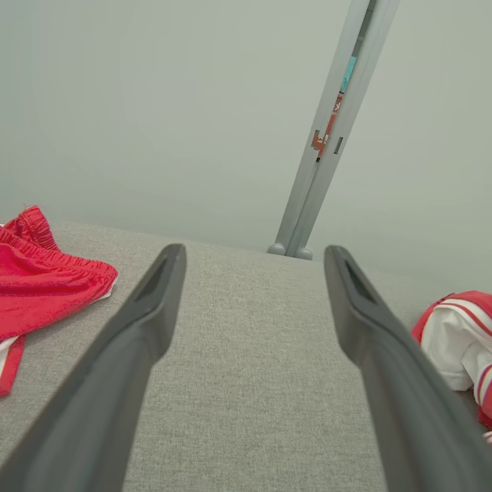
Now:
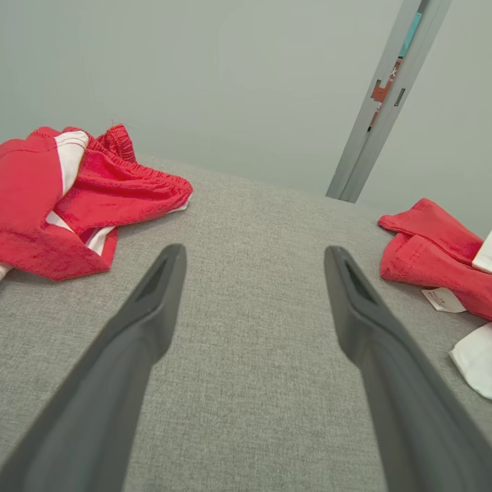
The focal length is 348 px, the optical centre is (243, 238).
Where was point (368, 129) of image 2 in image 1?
[309, 182]
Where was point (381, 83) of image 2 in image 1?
[320, 133]
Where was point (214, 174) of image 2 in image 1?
[148, 244]
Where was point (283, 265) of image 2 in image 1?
[215, 356]
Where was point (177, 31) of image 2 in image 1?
[111, 88]
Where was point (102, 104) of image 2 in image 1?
[34, 161]
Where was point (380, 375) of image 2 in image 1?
on the gripper
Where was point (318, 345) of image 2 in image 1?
[250, 460]
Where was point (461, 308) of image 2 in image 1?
hidden
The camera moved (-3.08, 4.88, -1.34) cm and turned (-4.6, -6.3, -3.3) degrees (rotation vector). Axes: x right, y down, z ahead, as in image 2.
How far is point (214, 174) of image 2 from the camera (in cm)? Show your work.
Same point in image 1: (148, 244)
Lens distortion: small
Without the rotation = (148, 244) rotated by (4.6, 6.3, 3.3) degrees = (189, 212)
Parallax in y = 212 - 174 = 38 px
Pixels from centre = 212 - 238 = -26 px
Depth = (focal length * move down - pixels from centre * move ahead) / parallax = (348 * 4.88 - (-26) * (-1.34)) / 38 = (1698.24 - 34.84) / 38 = 1663.4 / 38 = 43.8 cm
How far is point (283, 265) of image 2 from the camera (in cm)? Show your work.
Same point in image 1: (215, 356)
Lens distortion: small
Without the rotation = (215, 356) rotated by (4.6, 6.3, 3.3) degrees = (248, 325)
Parallax in y = 325 - 265 = 60 px
Pixels from centre = 325 - 238 = 87 px
Depth = (focal length * move down - pixels from centre * move ahead) / parallax = (348 * 4.88 - 87 * (-1.34)) / 60 = (1698.24 - (-116.58)) / 60 = 1814.82 / 60 = 30.2 cm
